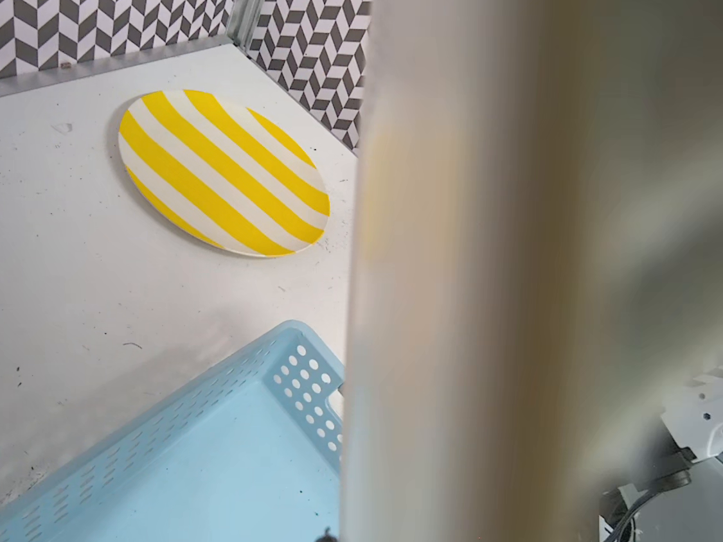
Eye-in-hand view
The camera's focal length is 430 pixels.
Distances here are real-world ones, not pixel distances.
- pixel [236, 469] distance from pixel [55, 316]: 0.189m
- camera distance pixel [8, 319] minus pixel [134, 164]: -0.153m
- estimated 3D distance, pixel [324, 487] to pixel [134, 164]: 0.372m
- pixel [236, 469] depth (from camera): 0.336m
